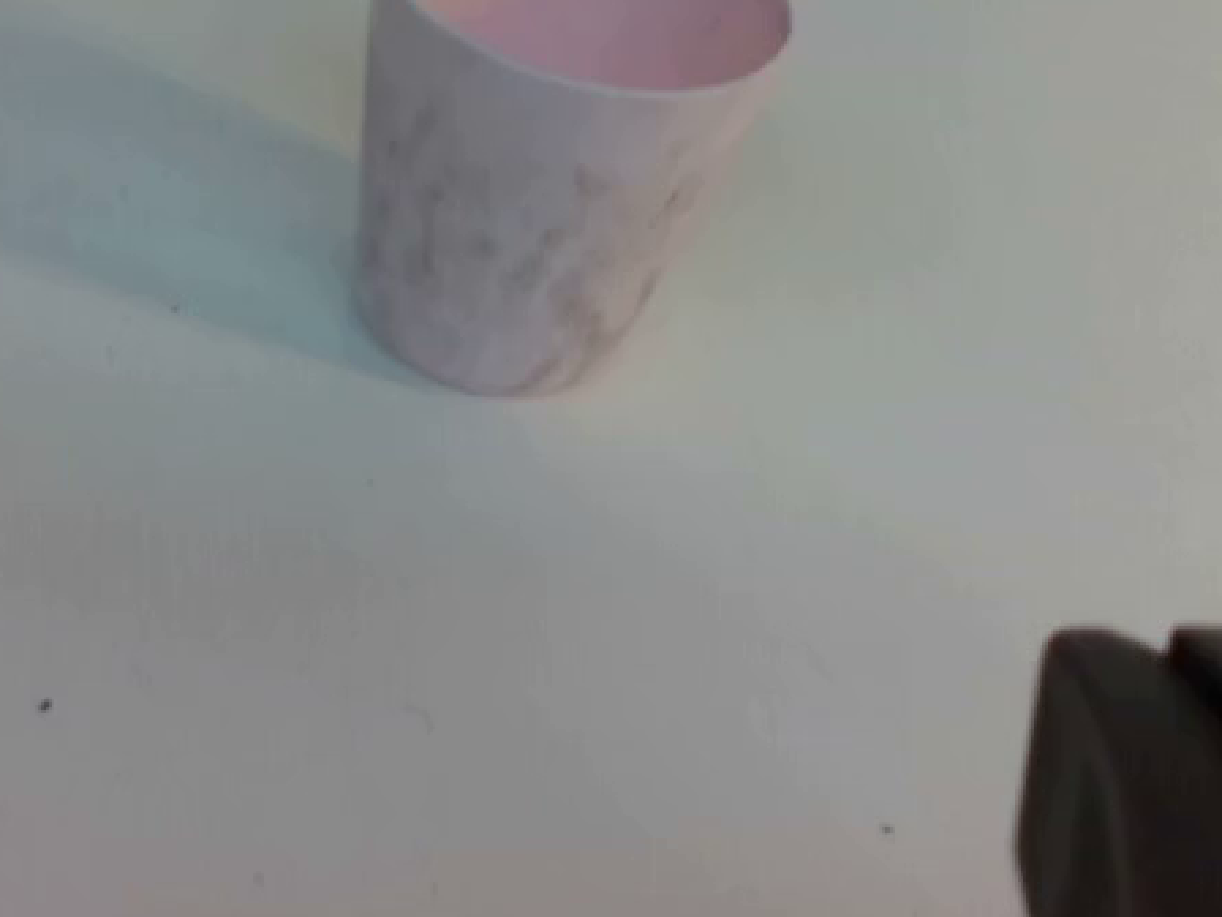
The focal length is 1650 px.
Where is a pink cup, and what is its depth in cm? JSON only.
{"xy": [578, 39], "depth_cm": 34.5}
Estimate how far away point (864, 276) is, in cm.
40.6
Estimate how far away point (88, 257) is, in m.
0.341
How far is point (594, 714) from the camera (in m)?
0.288
